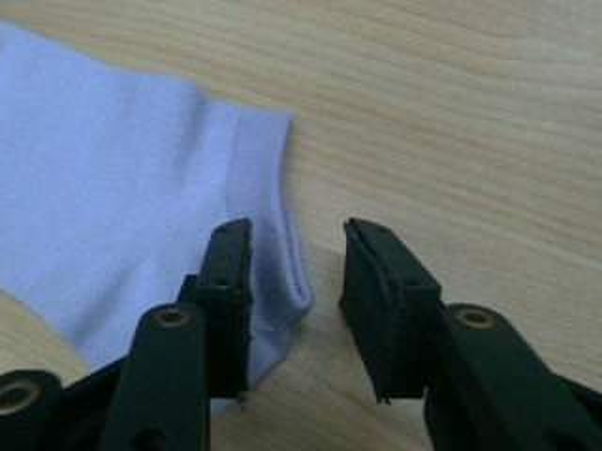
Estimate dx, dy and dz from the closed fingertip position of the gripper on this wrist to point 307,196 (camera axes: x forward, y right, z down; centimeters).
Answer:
(1.3, 0.4, -1.5)

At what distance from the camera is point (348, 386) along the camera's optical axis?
107 millimetres

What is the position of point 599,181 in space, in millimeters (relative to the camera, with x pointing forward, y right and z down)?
(131, 89, -13)

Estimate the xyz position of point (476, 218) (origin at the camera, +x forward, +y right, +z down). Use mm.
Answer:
(125, 51, -2)

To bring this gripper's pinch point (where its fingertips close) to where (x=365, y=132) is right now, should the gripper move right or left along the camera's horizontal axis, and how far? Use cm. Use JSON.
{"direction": "right", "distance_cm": 2.3}

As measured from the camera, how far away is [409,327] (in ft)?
0.235

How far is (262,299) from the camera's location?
9.6 centimetres

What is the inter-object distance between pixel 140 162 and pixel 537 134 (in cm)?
12.7

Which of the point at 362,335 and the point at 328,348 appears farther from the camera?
the point at 328,348

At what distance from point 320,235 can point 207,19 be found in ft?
0.312

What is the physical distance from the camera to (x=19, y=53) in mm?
142

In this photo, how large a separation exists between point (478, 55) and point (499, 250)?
7.2 cm

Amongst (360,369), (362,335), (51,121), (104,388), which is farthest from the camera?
(51,121)

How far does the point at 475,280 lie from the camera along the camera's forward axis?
118 mm

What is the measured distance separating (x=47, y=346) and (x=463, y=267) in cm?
11.7

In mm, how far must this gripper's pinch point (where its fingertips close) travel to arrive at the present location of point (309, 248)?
8

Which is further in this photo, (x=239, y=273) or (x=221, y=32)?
(x=221, y=32)

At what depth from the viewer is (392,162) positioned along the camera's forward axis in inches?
5.16

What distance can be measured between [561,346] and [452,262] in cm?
3.4

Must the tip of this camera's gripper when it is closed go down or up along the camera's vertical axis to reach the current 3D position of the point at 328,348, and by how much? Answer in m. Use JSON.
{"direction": "down", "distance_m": 0.026}

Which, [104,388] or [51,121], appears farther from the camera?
[51,121]

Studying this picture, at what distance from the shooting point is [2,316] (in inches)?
4.24

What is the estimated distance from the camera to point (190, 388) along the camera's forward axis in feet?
0.170

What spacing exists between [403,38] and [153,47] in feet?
0.298

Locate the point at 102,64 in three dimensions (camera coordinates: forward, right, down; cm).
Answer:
(14.2, -7.2, -5.9)

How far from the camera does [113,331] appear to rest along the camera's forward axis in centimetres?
10.8

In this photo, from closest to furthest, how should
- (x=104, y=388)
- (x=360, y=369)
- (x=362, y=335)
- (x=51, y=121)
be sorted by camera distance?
(x=104, y=388), (x=362, y=335), (x=360, y=369), (x=51, y=121)
